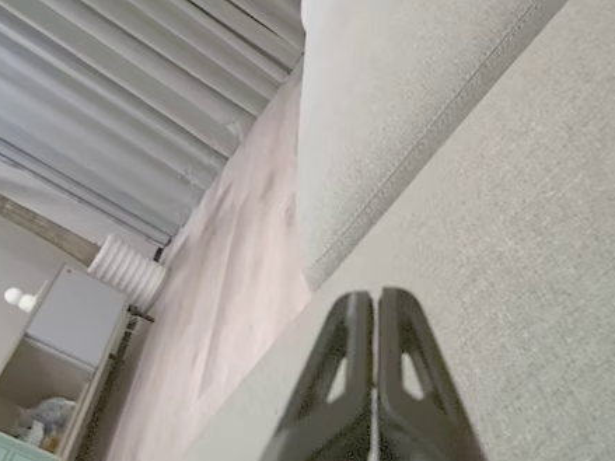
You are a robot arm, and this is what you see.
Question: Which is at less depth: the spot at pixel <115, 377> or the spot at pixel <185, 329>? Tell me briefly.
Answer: The spot at pixel <185, 329>, I think.

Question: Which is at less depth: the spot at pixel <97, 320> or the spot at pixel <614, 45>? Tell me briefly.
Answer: The spot at pixel <614, 45>, I think.

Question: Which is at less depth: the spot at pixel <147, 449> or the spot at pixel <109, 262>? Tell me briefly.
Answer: The spot at pixel <147, 449>, I think.

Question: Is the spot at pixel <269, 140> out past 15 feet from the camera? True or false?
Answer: false

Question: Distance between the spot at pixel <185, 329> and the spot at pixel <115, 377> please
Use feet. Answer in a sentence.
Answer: It's about 3 feet.

